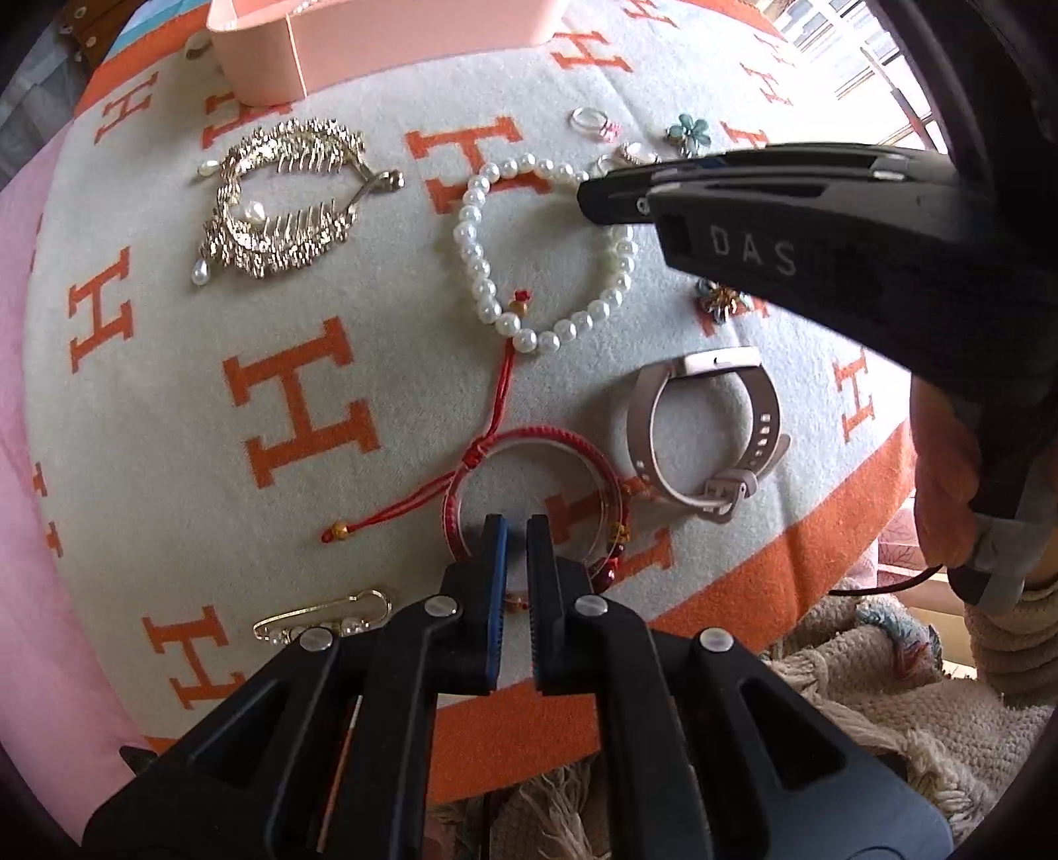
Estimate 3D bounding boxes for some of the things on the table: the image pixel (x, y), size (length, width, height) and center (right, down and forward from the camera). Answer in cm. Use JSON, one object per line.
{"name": "beige fitness tracker", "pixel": [723, 493], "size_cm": [7.1, 6.1, 2.4], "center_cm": [6.8, 0.4, 13.8]}

